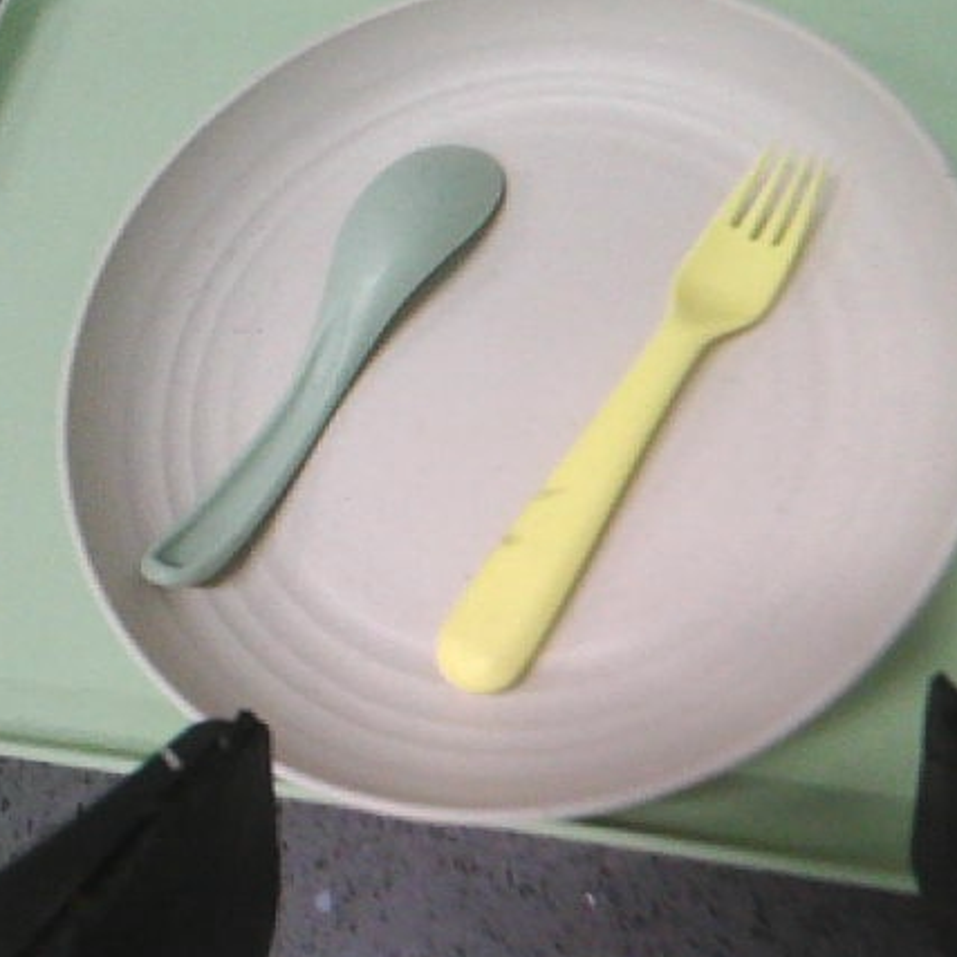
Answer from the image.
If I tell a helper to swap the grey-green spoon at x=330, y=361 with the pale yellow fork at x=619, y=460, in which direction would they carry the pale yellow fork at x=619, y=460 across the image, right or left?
Left.
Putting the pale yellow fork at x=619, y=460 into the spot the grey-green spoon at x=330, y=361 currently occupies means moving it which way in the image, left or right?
Left.
